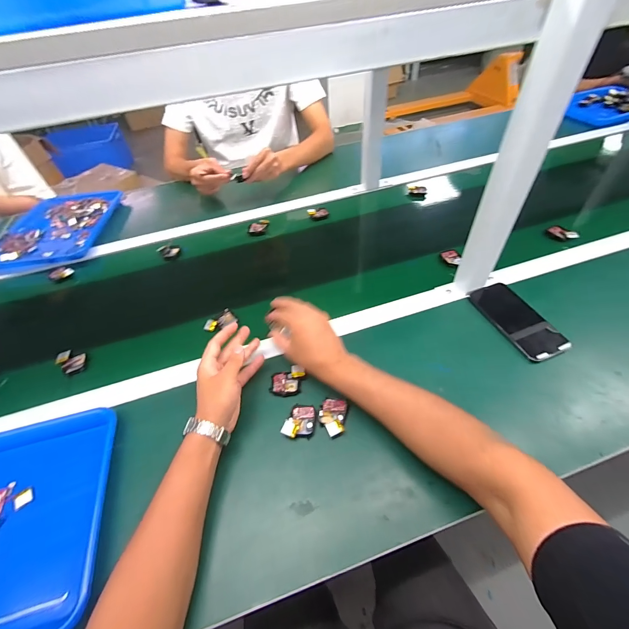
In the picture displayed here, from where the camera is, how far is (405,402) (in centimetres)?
37.4

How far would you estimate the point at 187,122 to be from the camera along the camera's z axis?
961mm

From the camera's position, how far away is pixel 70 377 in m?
0.526

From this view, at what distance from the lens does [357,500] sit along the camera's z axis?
385mm

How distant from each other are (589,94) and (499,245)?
3.491ft

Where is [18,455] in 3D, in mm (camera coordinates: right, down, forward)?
(-400, 190, 427)

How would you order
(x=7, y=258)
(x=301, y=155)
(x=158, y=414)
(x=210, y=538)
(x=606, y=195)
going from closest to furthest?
(x=210, y=538) → (x=158, y=414) → (x=7, y=258) → (x=301, y=155) → (x=606, y=195)

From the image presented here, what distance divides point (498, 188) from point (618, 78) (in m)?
1.133

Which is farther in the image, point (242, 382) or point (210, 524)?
point (242, 382)

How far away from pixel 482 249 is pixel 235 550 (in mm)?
543

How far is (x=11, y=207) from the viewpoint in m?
0.928

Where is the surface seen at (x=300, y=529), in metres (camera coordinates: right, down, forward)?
(-0.016, 0.251, 0.370)

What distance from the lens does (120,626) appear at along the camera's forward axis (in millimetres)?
275

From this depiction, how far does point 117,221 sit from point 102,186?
143.8 cm

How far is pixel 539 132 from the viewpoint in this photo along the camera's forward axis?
1.229ft

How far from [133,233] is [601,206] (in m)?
1.579

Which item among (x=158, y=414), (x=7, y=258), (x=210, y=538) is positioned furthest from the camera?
(x=7, y=258)

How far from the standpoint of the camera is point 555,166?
1341mm

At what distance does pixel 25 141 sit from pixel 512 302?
8.545ft

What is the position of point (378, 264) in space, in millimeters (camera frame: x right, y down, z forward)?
(215, -167, 1056)

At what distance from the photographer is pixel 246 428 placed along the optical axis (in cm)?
44.2

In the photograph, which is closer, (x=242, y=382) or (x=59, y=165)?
(x=242, y=382)

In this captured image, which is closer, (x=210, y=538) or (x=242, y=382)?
(x=210, y=538)
